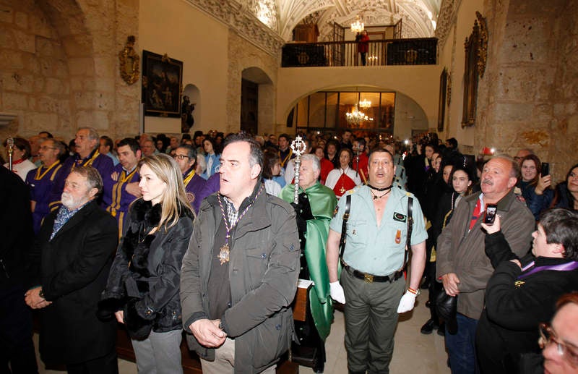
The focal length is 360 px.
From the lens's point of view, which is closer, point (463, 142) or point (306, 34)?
point (463, 142)

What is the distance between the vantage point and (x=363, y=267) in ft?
8.80

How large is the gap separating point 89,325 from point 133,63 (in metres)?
7.59

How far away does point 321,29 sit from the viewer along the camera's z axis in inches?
862

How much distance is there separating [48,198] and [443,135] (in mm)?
11758

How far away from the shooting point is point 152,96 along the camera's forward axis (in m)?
9.37

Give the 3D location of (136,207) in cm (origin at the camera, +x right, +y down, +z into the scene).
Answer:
(-103, 14, 244)

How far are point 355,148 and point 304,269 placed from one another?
13.7 feet

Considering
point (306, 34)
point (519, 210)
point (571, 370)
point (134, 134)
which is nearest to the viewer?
point (571, 370)

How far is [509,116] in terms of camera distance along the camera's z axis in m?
5.14

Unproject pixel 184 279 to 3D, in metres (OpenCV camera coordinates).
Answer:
(-0.59, 0.52, 2.04)

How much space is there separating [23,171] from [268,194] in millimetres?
4376

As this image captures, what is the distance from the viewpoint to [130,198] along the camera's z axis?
4.24 m

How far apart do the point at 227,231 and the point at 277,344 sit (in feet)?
2.21

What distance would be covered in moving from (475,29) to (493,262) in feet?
18.5

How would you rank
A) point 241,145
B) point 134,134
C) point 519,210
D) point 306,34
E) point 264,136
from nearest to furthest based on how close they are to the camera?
point 241,145, point 519,210, point 134,134, point 264,136, point 306,34

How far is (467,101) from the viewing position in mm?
7156

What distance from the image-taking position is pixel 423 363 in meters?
3.42

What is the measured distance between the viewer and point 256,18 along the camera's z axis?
14.5 metres

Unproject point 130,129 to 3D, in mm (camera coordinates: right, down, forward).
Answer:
(-3845, -1384, 8742)

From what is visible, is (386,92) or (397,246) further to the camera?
(386,92)

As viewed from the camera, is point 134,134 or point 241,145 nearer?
point 241,145

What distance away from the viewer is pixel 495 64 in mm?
5195
